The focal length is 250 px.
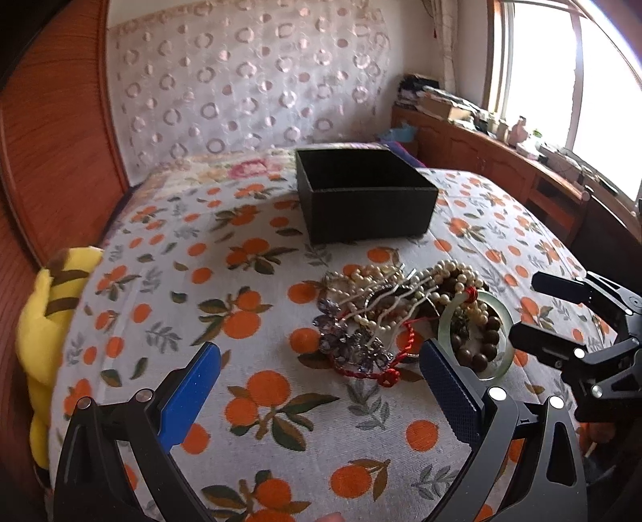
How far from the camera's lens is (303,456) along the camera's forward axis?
0.357 ft

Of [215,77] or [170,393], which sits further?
[215,77]

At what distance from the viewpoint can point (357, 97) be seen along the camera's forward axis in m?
1.73

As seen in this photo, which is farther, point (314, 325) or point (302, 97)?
point (302, 97)

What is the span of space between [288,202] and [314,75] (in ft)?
6.47

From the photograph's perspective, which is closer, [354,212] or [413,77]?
[354,212]

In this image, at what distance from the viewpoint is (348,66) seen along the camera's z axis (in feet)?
4.96

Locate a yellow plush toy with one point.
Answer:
[48, 321]

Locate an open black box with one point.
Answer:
(363, 193)

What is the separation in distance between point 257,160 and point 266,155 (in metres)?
0.07

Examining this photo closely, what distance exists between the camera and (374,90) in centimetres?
170.6

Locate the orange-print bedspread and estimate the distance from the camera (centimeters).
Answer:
[257, 402], 13.2 centimeters

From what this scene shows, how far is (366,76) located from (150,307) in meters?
2.29

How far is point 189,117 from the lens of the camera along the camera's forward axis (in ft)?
4.91

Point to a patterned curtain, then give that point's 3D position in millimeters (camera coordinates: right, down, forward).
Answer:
(249,88), at (-564, -1459, 1495)

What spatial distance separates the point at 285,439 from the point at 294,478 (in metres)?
0.03

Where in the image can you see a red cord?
(385, 376)

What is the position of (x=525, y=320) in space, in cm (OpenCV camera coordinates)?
(19.3, 4.4, 17.0)

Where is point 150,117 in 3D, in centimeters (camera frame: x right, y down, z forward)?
(-138.5, -126.7, 135.0)

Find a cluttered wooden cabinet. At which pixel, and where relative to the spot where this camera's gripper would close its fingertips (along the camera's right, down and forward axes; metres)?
(482, 149), offset (1.004, -0.806, 1.019)

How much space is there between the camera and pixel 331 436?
0.387 feet

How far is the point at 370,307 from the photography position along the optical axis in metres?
0.16

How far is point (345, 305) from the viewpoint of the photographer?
0.585 ft
